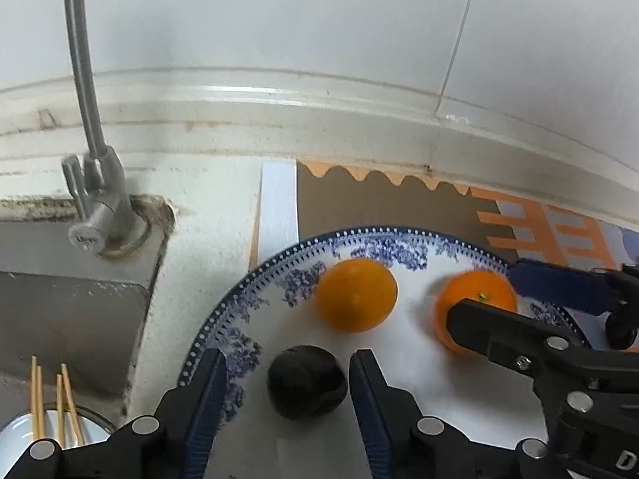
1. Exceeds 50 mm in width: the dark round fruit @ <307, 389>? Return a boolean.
false
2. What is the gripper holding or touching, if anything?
Nothing clearly held; a dark round object sits between its fingers.
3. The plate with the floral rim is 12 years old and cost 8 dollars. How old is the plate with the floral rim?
The plate is 12 years old.
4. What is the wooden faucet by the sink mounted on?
It's metal, not wood; it's mounted by the sink's edge.
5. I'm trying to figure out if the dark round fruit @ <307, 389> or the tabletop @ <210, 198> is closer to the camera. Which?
the dark round fruit
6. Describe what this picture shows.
A black gripper reaches over a patterned plate holding two orange fruits and a dark round object, on a counter beside a metal sink with a faucet.
